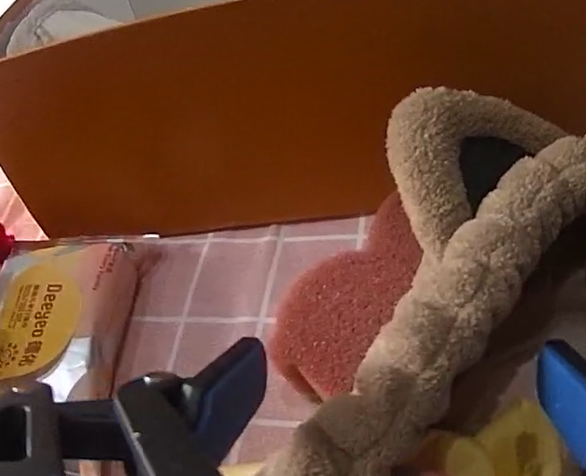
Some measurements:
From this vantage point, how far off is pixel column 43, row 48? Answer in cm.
23.0cm
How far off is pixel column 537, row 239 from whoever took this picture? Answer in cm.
16.4cm
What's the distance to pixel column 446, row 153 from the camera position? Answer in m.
0.189m
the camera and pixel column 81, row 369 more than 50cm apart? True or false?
false
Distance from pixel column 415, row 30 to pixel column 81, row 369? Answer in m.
0.191m
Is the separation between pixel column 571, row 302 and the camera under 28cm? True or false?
true
